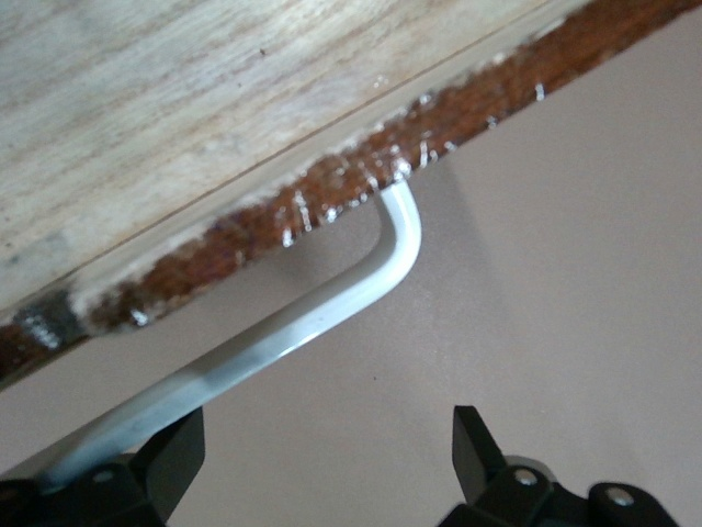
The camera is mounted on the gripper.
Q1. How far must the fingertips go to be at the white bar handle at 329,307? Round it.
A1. 7 centimeters

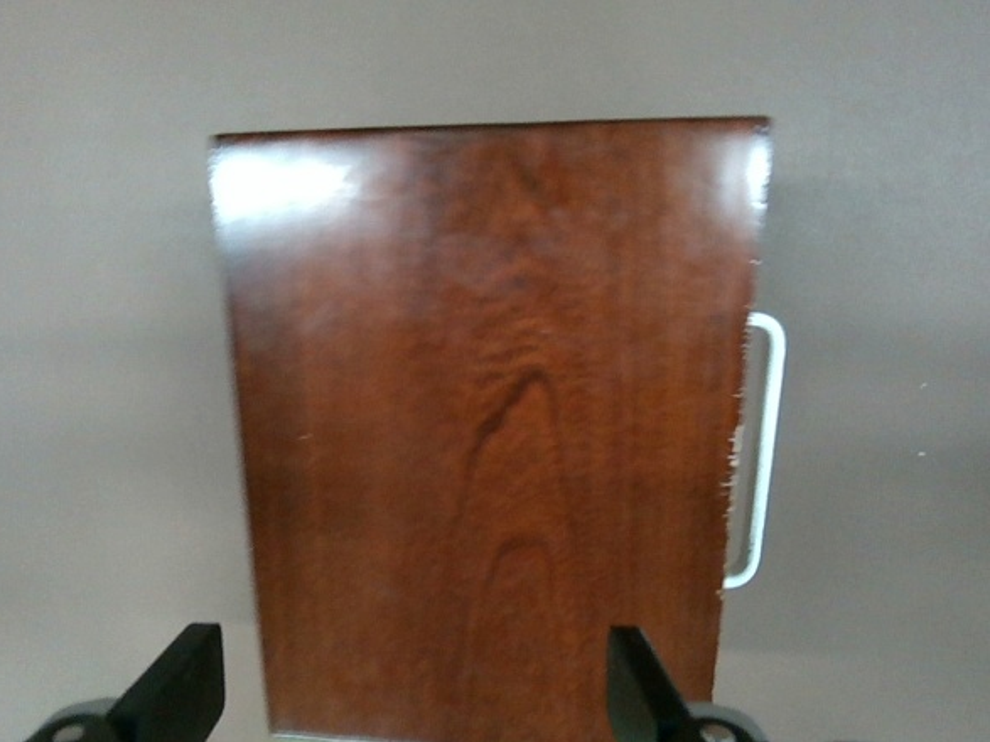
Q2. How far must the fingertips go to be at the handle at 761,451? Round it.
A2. 45 centimeters

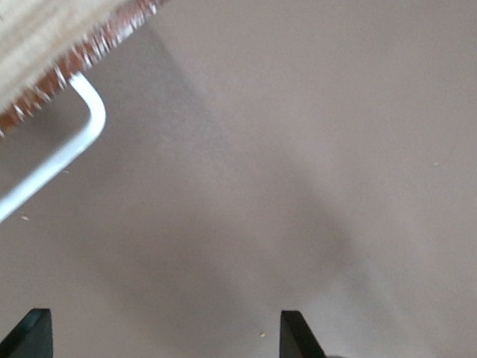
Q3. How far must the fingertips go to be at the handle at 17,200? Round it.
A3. 23 centimeters

